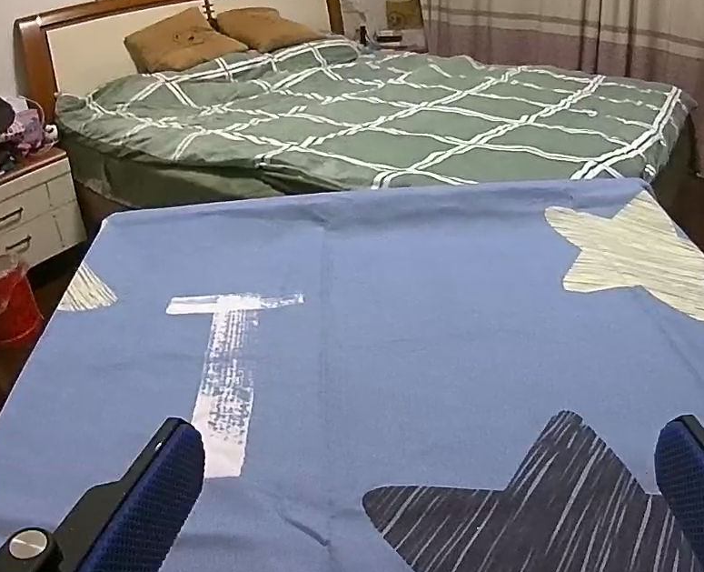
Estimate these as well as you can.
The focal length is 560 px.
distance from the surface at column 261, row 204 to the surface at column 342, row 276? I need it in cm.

15.5 cm.

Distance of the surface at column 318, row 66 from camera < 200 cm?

Nope.

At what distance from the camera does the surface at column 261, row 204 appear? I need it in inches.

23.4 in.

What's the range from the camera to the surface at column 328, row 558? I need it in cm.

26.0 cm.

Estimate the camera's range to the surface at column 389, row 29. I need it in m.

3.594 m.

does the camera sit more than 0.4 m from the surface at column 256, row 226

Yep.

